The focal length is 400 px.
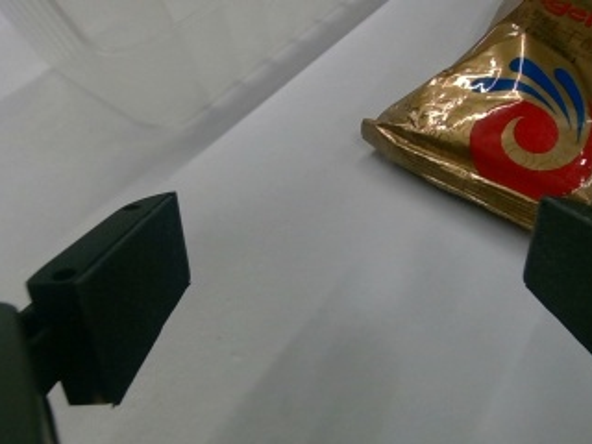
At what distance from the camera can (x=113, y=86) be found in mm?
196

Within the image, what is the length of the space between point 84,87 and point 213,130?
0.324 ft

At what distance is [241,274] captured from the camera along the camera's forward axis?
6.36 inches

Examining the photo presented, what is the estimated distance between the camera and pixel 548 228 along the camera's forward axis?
0.275 feet

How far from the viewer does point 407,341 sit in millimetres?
136

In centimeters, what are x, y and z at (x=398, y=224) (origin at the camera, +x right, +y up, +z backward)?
(4.3, -0.1, -16.4)

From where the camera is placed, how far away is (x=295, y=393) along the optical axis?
0.435 ft

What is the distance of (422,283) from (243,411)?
0.252 feet

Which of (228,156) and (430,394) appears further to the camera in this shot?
(228,156)

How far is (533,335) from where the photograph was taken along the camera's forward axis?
0.426ft

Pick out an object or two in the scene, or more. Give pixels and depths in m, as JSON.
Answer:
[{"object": "gold foil packet", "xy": [528, 110], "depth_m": 0.149}]

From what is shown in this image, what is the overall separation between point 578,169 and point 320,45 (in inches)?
6.44

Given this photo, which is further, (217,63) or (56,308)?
(217,63)

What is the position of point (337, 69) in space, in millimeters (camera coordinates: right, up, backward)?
(24, 87, -229)

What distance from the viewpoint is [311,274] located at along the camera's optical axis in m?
0.157

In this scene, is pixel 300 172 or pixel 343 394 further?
pixel 300 172

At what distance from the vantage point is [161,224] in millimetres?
92

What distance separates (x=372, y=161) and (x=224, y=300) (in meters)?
0.090
